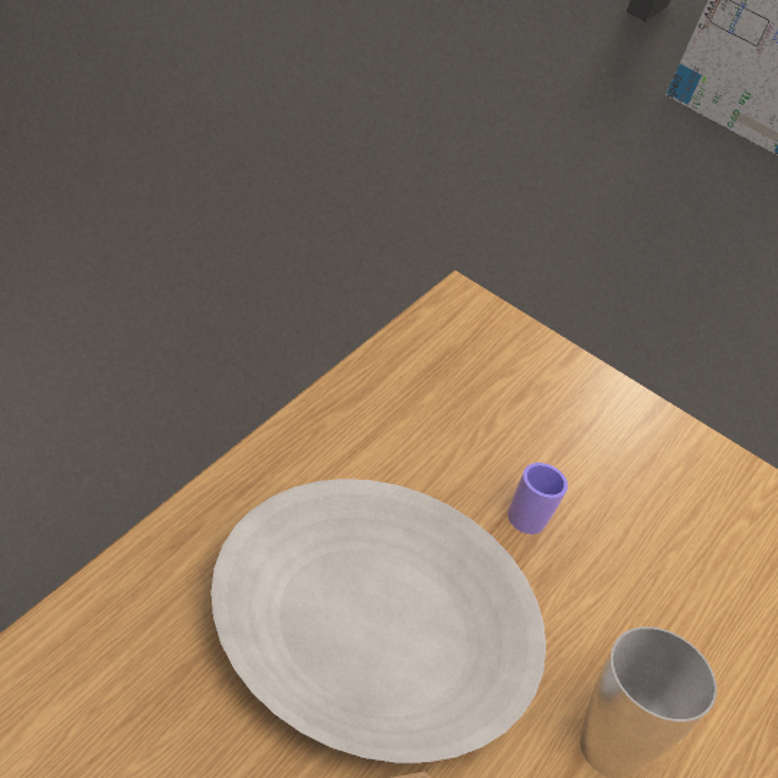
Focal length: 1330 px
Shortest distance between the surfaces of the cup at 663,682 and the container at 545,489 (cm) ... 15.2 centimeters
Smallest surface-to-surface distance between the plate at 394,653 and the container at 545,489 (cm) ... 4.3 centimeters
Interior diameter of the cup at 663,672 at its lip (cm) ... 6.7 centimeters
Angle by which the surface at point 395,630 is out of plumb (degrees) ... 90 degrees
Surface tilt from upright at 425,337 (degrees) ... 90 degrees
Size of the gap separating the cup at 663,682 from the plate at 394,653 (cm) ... 3.5 centimeters
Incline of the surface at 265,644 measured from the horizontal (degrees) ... 21 degrees
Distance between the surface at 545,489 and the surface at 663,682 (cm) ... 19.7 centimeters
